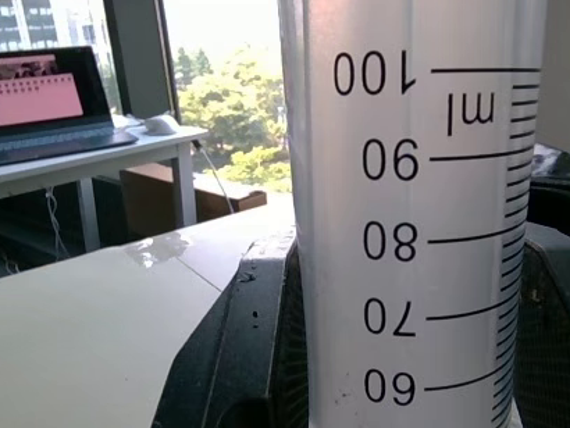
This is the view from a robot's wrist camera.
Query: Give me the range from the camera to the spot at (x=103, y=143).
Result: 111 centimeters
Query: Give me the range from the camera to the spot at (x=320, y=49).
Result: 7 centimeters
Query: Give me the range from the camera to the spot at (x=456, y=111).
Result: 6 centimeters
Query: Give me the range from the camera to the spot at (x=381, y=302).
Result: 7 centimeters
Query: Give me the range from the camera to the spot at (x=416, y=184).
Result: 6 centimeters
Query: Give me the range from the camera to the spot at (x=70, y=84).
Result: 123 centimeters
